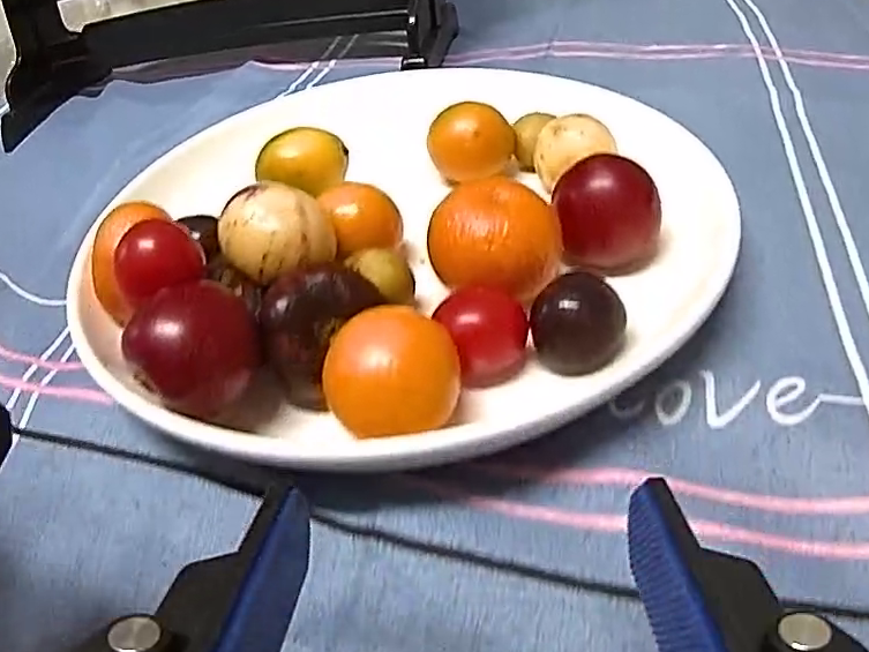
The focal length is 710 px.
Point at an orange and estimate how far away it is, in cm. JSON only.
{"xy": [492, 232], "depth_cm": 22.7}
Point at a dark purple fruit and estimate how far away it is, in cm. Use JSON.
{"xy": [582, 320], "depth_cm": 20.8}
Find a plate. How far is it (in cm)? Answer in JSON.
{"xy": [382, 112], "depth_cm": 35.5}
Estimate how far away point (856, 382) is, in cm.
20.1
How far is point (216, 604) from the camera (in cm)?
8.2
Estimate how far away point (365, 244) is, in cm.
25.5
